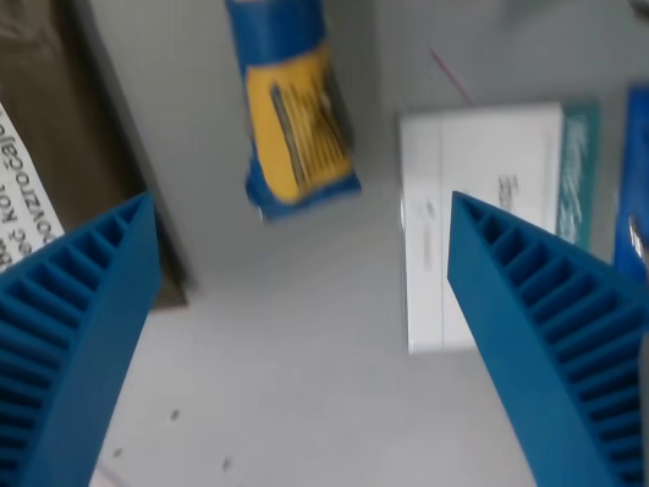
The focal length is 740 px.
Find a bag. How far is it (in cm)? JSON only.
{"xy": [285, 85], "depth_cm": 23.9}
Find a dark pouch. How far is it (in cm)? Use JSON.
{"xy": [21, 132], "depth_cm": 27.8}
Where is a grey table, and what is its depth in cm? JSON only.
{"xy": [315, 389], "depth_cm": 33.0}
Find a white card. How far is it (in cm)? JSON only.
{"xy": [478, 154], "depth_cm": 28.2}
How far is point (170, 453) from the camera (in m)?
0.35
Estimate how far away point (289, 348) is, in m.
0.32
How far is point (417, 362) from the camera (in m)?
0.32
